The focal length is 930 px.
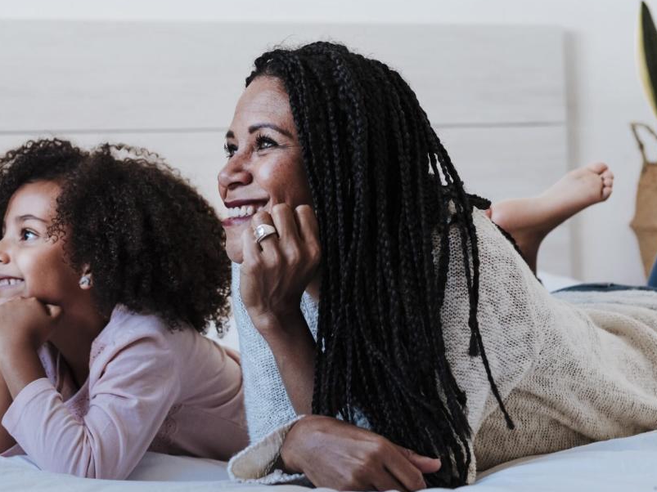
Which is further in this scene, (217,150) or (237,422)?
(217,150)

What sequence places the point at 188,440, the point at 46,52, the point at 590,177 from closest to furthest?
the point at 188,440
the point at 590,177
the point at 46,52

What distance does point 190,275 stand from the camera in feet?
3.80

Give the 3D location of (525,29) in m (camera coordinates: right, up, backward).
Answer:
(0.57, 0.63, -2.64)

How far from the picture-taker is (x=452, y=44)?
8.53ft

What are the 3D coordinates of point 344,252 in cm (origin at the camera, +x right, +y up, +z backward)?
(1, -1, -87)

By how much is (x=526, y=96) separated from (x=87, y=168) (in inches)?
68.7

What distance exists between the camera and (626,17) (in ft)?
9.19

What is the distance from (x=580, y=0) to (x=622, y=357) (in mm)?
1965

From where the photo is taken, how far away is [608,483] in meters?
0.75

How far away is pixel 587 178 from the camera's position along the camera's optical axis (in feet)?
5.05

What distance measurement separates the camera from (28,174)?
4.14 feet

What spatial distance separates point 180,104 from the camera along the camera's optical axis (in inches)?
96.1

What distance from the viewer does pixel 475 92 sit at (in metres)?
2.63

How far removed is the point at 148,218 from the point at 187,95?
1342 mm

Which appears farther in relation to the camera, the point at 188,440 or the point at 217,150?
the point at 217,150

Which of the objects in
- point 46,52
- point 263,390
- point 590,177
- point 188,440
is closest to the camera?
point 263,390

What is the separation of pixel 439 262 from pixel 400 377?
4.5 inches

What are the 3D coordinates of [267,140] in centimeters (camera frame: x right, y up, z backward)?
(-6, 10, -89)

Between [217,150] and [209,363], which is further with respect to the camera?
[217,150]

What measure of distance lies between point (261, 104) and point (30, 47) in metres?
1.65

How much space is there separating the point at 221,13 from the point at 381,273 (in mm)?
1842

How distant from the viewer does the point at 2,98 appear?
7.70 ft
